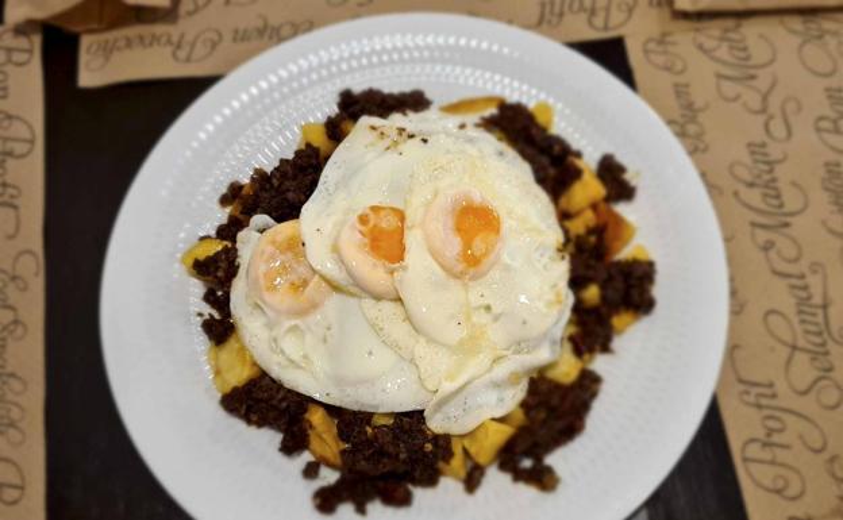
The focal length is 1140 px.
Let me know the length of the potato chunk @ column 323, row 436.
around 0.029 m
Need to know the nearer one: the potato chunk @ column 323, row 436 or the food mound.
the food mound
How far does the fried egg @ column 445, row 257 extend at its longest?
around 0.124 m
